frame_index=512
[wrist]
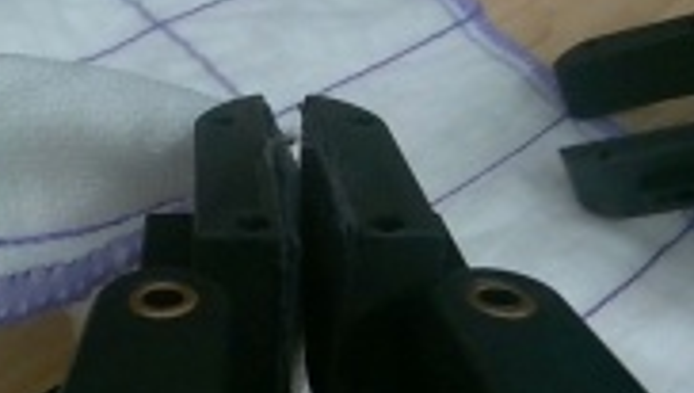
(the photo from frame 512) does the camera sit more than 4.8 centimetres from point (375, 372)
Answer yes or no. Yes.
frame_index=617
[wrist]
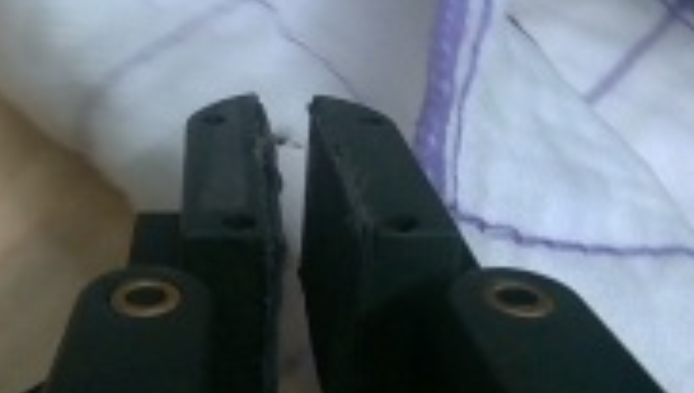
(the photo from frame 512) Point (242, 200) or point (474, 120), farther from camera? That would be point (474, 120).
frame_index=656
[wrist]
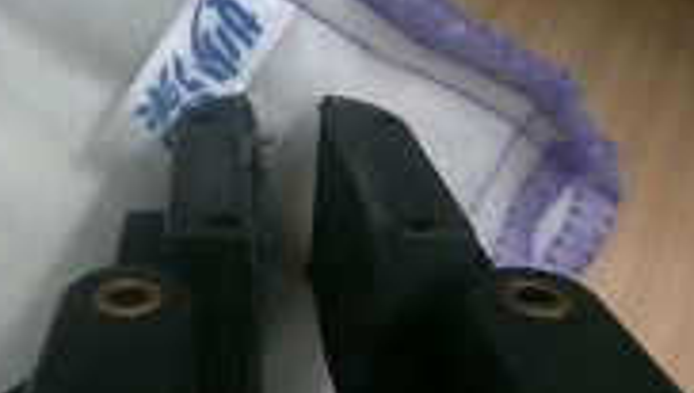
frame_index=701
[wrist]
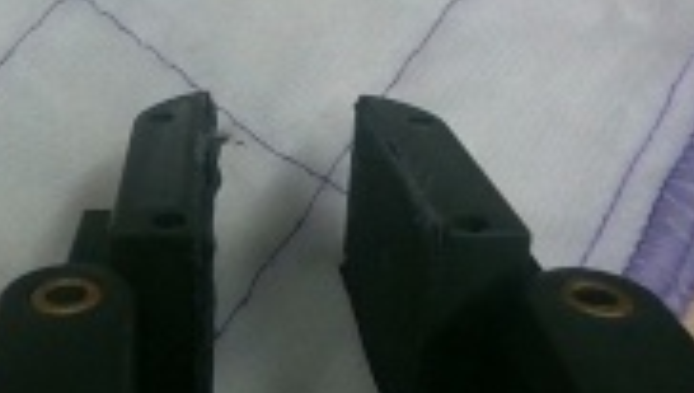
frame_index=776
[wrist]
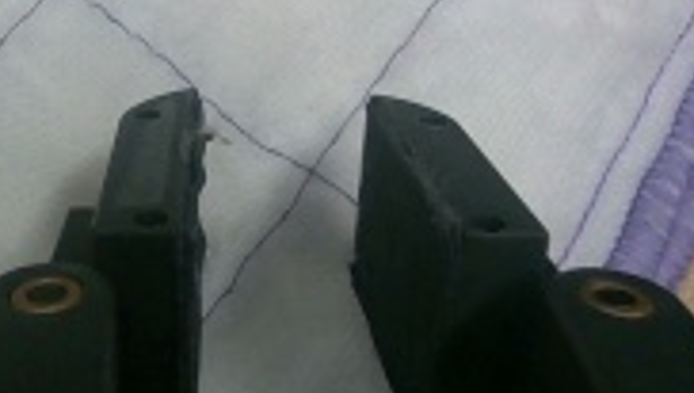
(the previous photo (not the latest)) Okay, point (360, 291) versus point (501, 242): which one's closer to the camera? Looks like point (501, 242).
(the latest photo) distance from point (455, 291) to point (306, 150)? Roughly 3.8 centimetres in a straight line.
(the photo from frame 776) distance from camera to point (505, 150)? About 13.1 centimetres from the camera.
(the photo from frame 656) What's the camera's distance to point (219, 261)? About 7.6 centimetres.
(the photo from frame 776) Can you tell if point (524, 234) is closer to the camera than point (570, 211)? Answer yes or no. Yes.
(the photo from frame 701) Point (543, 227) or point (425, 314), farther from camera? Point (543, 227) is deeper.
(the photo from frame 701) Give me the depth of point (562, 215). Roughly 12.8 centimetres.
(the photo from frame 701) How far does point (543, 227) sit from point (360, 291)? About 4.2 centimetres, straight-line.
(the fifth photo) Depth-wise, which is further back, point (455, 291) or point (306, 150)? Point (306, 150), by depth.
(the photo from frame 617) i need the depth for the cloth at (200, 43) It's 11.6 centimetres away.
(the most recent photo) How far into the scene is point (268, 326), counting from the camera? I'd estimate 9.3 centimetres.
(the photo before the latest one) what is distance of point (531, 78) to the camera 13.8 centimetres or so.
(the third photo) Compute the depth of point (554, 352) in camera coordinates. The camera is 6.8 centimetres from point (554, 352).
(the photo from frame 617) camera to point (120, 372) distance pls It's roughly 6.2 centimetres from the lens.
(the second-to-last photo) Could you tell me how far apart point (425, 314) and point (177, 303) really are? They're about 2.2 centimetres apart.
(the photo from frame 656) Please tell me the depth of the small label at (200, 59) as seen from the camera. It's roughly 10.7 centimetres from the lens.
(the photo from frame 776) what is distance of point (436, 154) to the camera Somewhere near 8.7 centimetres.
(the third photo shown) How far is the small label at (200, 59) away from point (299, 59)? About 1.9 centimetres apart.
